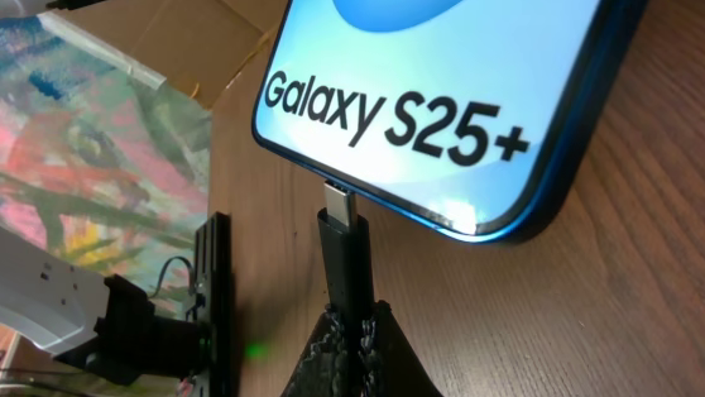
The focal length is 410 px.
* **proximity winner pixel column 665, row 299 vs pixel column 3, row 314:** Pixel column 665, row 299
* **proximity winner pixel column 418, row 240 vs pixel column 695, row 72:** Pixel column 695, row 72
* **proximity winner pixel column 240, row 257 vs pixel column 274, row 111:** Pixel column 274, row 111
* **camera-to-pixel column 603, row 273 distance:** 25.1 centimeters
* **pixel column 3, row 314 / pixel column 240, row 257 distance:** 27.2 centimeters
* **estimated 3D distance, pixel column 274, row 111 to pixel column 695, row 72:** 29.2 centimeters
